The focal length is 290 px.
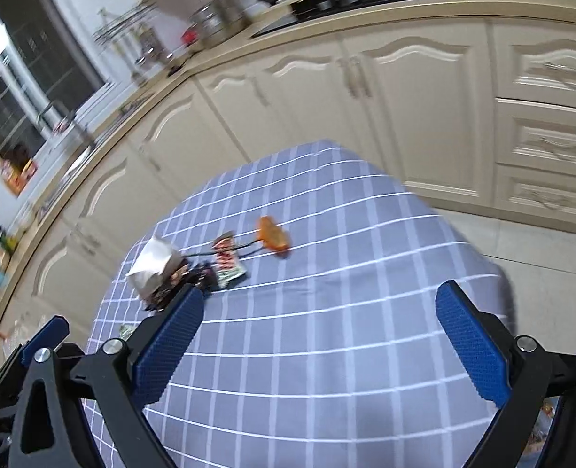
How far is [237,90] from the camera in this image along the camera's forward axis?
1.092 m

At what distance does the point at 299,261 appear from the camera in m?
0.293

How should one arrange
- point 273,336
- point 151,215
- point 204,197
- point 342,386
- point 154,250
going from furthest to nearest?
point 151,215 → point 204,197 → point 154,250 → point 273,336 → point 342,386

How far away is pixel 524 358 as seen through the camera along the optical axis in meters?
0.055

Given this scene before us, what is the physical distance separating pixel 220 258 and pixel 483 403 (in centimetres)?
30.3

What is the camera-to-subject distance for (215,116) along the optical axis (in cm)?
132.1

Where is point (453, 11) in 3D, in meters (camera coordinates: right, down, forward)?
(0.345, -0.474, 0.407)

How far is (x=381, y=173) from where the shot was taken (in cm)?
32.0

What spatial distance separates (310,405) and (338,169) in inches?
10.37

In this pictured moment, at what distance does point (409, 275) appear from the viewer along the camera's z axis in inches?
8.89

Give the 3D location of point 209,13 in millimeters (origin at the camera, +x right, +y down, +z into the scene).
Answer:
(-449, -1121, 1150)

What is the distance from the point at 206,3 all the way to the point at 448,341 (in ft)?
5.606

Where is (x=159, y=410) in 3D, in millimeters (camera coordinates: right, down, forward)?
(-148, 198, 257)

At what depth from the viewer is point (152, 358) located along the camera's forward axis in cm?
7.8

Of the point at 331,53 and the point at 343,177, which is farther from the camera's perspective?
the point at 331,53

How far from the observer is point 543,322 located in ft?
1.982

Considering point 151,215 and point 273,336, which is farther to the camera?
point 151,215

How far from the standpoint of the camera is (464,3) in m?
0.376

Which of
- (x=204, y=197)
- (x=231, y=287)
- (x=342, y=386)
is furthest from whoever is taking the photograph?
(x=204, y=197)

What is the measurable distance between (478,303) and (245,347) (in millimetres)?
208

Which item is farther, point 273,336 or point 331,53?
point 331,53

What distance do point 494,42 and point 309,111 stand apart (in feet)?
2.207

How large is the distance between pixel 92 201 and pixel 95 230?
120 millimetres
